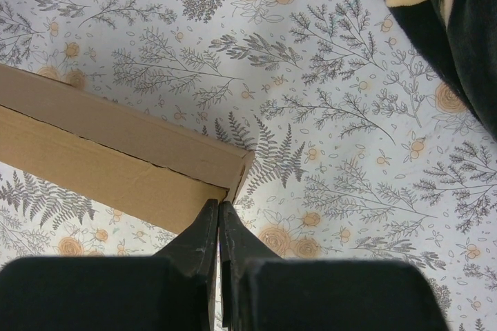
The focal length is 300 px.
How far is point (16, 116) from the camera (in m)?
0.20
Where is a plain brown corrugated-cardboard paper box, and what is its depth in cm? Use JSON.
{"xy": [139, 163], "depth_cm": 18.9}
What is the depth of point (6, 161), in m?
0.21
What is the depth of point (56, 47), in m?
0.39
